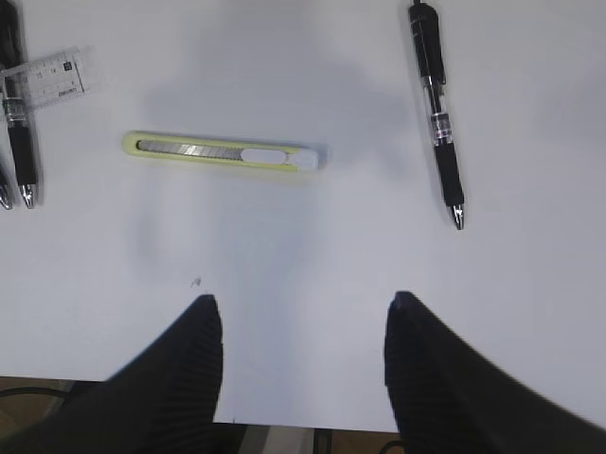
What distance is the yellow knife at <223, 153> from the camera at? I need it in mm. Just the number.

297

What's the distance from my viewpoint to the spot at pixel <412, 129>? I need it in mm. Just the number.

292

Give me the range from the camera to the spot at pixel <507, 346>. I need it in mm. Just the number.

299

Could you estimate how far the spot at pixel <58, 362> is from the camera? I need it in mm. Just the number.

327

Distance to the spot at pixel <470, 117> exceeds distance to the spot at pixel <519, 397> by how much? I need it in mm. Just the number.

216

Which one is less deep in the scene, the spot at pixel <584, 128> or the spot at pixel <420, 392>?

spot at pixel <420, 392>

